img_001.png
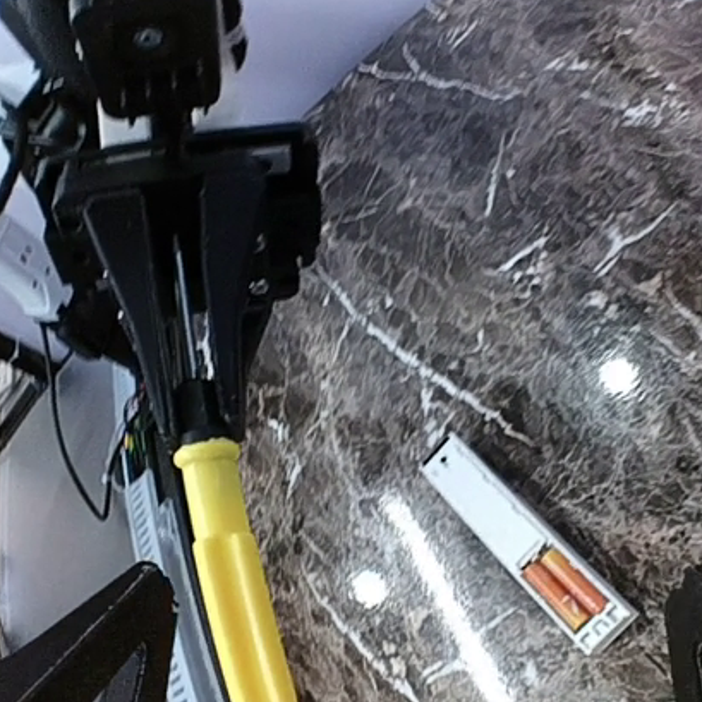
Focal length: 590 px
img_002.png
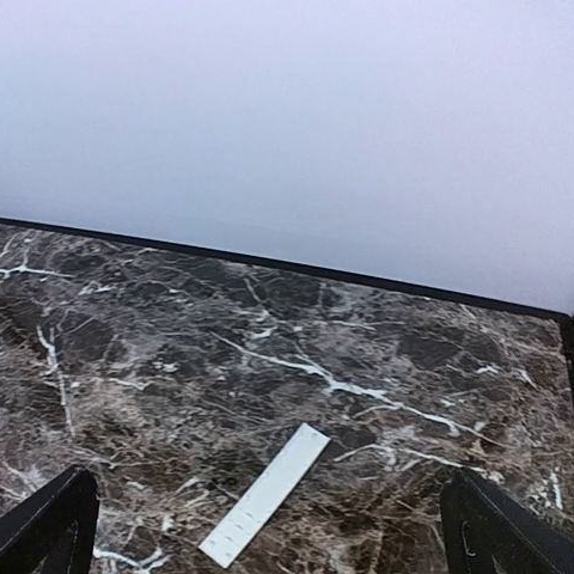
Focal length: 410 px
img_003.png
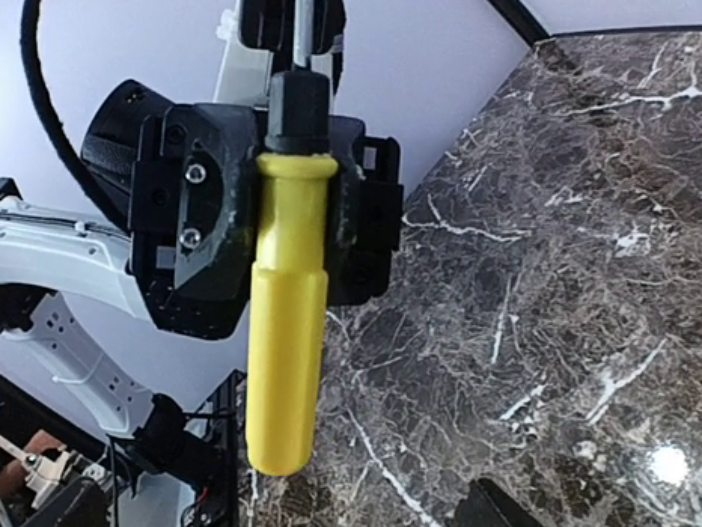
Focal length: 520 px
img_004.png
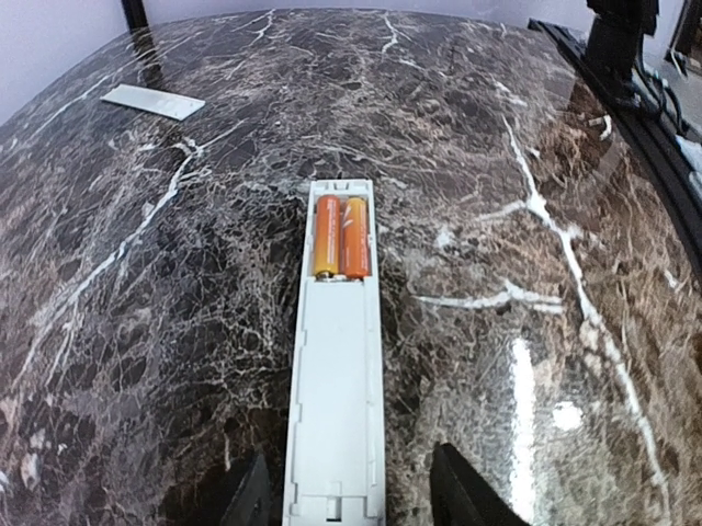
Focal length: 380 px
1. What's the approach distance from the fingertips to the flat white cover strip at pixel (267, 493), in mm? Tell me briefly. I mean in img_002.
Estimated 154 mm.
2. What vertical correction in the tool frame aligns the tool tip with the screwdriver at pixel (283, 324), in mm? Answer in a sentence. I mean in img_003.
I'd say 23 mm up.
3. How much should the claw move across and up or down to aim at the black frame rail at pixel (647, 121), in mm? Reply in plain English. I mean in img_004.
Needs 306 mm to the right and 109 mm up to point at the black frame rail at pixel (647, 121).
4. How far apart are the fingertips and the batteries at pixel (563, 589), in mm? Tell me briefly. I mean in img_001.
204 mm in a straight line.
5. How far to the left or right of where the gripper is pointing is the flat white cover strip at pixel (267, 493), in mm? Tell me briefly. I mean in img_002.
Close to 3 mm to the left.
